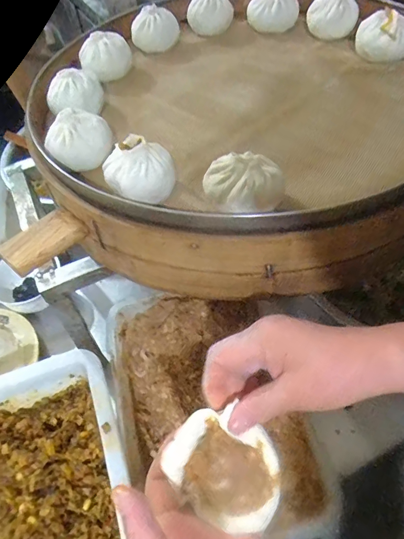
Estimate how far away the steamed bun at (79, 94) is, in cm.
47.5
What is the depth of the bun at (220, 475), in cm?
31.5
